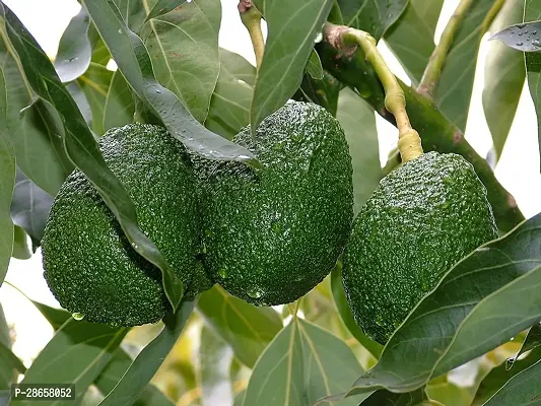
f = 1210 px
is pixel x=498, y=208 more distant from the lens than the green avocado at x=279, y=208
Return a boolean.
true

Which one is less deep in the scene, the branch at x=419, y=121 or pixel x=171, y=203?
Pixel x=171, y=203, I think.

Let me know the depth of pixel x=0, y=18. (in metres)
0.534 m, roughly.

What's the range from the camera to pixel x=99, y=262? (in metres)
The depth is 0.522 m.

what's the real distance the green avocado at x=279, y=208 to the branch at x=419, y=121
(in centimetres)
Looks like 12.1 cm.

